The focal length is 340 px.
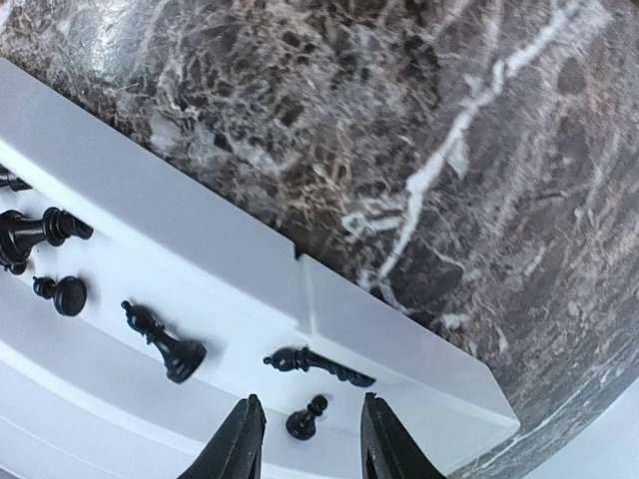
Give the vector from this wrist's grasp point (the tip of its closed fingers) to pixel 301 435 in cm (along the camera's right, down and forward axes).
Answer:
(-0.5, 4.7, 6.1)

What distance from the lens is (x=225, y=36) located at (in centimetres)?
8.3

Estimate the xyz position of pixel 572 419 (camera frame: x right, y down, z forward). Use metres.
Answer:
(0.263, 0.179, 0.240)

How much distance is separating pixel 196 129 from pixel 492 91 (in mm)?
97

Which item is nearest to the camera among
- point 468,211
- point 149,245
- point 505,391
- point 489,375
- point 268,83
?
point 149,245

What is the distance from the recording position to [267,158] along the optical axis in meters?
0.102

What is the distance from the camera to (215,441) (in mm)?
69

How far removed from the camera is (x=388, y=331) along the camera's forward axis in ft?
0.368

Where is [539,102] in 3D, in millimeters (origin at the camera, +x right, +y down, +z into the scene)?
(83, -50, 98)

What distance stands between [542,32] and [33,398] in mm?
277

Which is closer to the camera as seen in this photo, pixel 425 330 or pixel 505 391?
pixel 425 330

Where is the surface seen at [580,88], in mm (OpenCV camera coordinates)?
(105, -59, 95)

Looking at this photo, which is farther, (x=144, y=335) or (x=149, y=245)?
(x=144, y=335)

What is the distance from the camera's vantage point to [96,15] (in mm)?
74

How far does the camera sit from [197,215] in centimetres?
8.9

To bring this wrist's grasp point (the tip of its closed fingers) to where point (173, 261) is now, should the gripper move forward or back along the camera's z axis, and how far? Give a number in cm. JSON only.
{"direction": "back", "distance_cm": 2.3}

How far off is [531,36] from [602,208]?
9.1 cm

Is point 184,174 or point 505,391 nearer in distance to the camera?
point 184,174

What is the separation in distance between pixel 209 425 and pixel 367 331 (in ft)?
0.298

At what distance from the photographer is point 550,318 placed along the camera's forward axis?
6.03 inches

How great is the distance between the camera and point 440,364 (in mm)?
118

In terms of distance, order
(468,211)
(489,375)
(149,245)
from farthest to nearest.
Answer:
(489,375) → (468,211) → (149,245)

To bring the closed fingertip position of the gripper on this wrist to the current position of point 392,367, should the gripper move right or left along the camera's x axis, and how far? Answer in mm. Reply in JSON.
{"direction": "right", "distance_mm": 24}

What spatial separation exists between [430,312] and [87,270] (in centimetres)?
14.1

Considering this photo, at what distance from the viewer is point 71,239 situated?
10.4cm

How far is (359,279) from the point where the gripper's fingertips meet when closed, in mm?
53

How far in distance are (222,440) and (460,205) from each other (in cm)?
10.6
